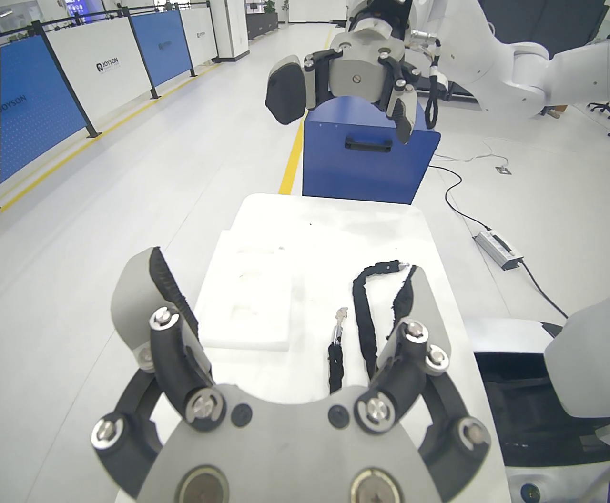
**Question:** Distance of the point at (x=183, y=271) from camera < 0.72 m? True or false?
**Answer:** false

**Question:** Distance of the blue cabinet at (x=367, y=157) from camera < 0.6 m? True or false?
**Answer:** false

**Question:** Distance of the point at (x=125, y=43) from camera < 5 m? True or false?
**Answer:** true

